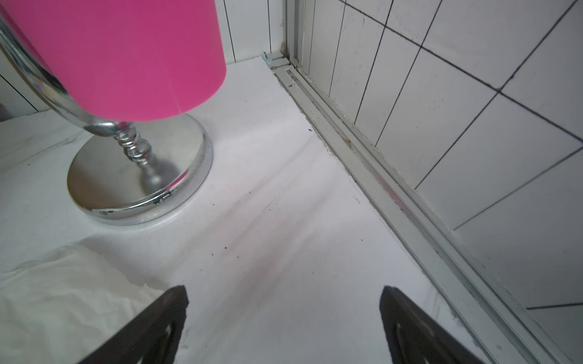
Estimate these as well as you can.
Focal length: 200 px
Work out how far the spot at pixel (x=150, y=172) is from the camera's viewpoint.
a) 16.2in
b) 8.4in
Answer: b) 8.4in
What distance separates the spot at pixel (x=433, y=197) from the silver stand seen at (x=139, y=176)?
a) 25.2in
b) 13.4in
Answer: b) 13.4in
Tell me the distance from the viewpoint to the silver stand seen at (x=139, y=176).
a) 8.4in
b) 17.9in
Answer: a) 8.4in
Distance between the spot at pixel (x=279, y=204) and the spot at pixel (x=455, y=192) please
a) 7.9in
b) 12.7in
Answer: a) 7.9in
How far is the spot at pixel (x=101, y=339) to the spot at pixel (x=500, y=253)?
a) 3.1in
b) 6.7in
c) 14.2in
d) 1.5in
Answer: c) 14.2in
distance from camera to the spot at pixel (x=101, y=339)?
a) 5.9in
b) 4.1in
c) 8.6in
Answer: a) 5.9in
